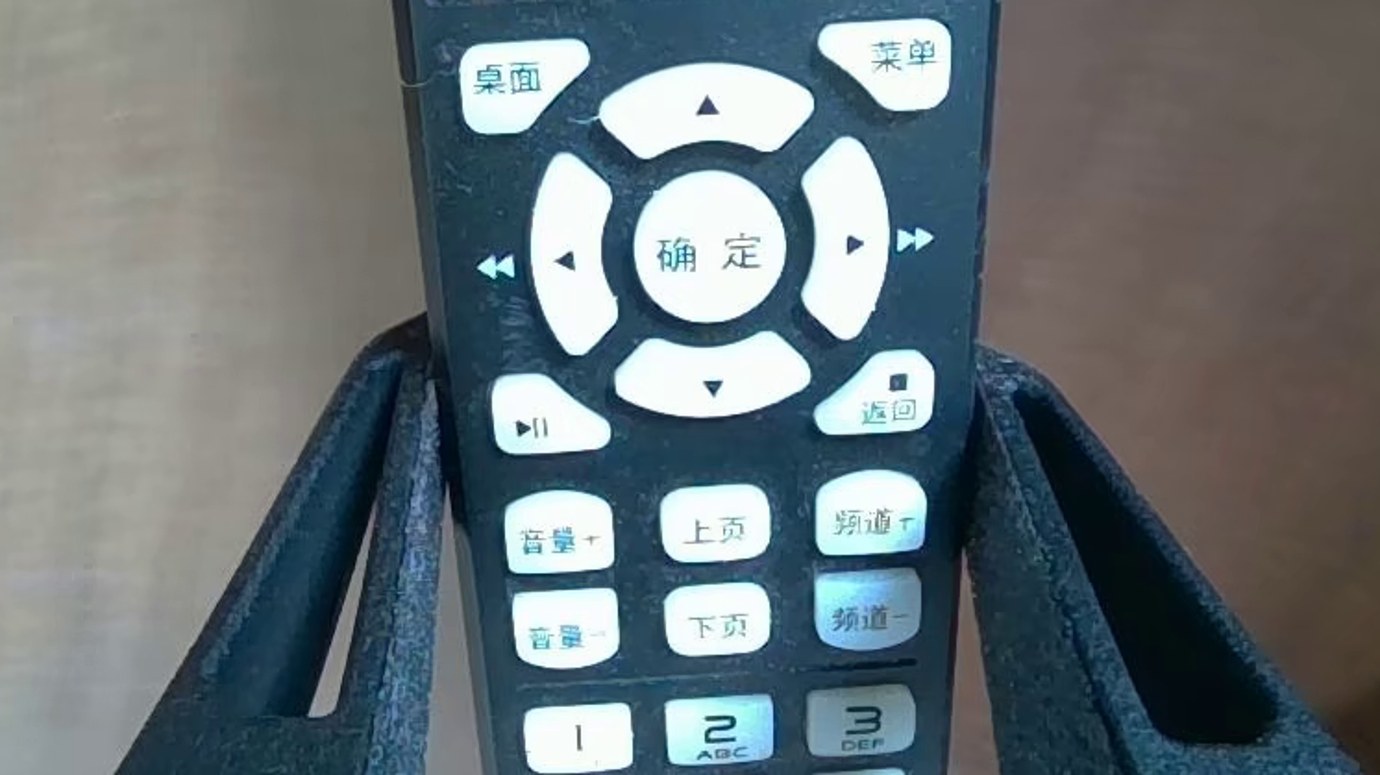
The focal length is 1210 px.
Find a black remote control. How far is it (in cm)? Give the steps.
Location: (700, 187)
Edges: (446, 387), (968, 387)
Apparent span = 968 - 446 = 522 px
Actual span ≈ 4.5 cm
Distance = focal length * actual span / apparent span = 1210 * 4.5 / 522 = 10.4 cm
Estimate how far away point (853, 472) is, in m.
0.106
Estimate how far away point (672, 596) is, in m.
0.109
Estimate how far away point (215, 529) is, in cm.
15.6
